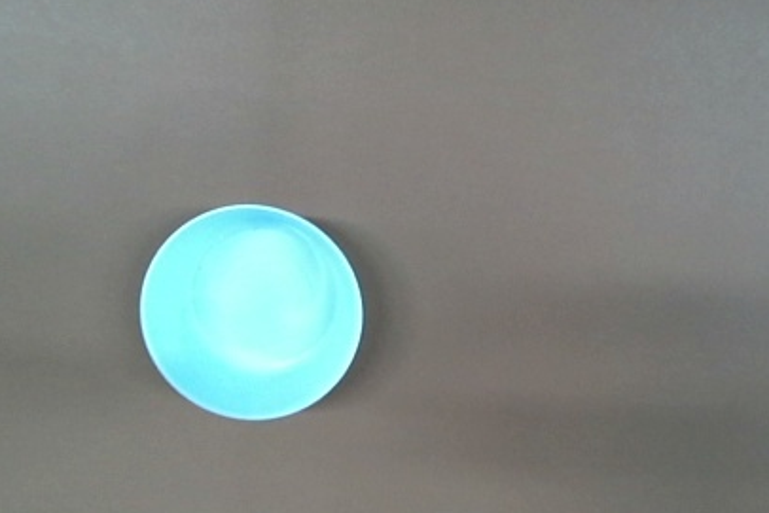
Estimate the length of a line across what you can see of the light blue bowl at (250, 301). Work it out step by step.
Actual size: about 12.0 cm
Edges: (141, 312), (362, 312)
Apparent size = 362 - 141 = 221 px
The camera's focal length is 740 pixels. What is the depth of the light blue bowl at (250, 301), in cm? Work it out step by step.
Distance from the camera = focal length * actual size / apparent size = 740 * 12.0 / 221 = 40.2 cm
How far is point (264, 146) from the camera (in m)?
0.42
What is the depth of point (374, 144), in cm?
42.3
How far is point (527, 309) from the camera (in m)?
0.44
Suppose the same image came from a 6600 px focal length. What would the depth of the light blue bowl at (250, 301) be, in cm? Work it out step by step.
Distance from the camera = focal length * actual size / apparent size = 6600 * 12.0 / 221 = 358.4 cm
